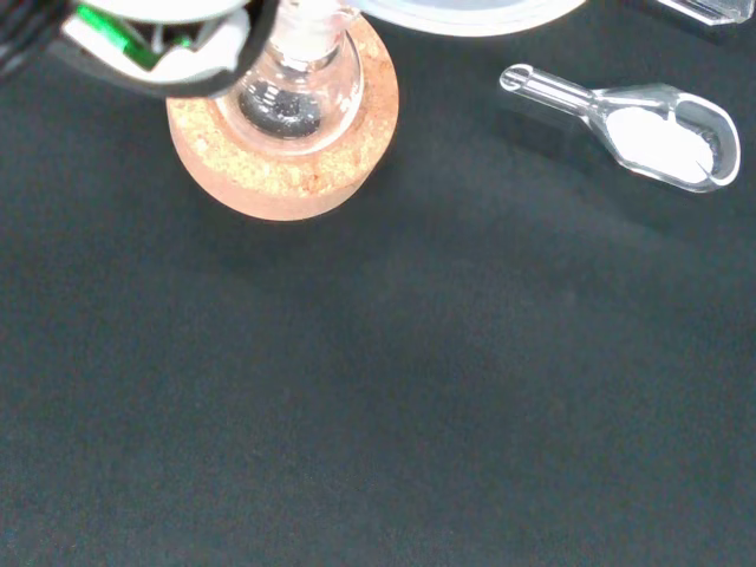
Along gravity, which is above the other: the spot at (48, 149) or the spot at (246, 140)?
the spot at (246, 140)
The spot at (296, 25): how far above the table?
0.071 m
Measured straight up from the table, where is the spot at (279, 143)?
0.029 m
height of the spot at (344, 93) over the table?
0.037 m
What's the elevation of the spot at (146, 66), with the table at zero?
0.135 m
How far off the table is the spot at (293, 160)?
0.029 m
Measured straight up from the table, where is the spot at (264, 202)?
0.019 m
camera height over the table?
0.256 m
